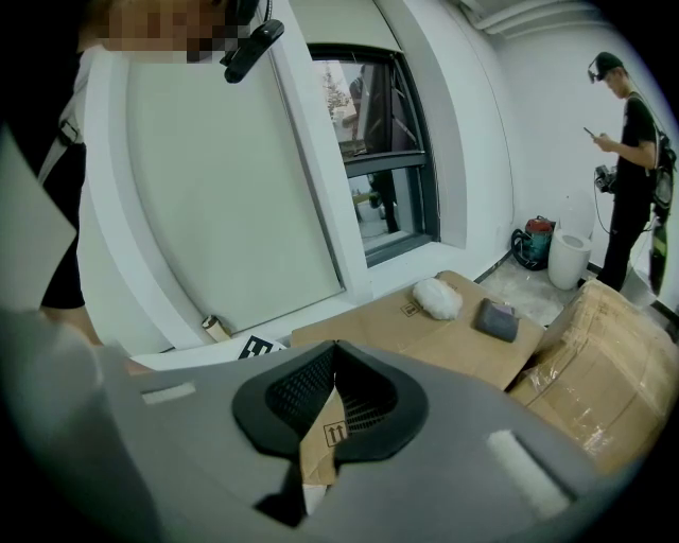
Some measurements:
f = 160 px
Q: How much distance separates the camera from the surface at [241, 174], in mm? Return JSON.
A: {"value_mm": 579}
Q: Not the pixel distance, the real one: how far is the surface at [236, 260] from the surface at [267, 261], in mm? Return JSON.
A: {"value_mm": 155}
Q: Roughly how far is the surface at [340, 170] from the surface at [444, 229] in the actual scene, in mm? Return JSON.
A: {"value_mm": 956}
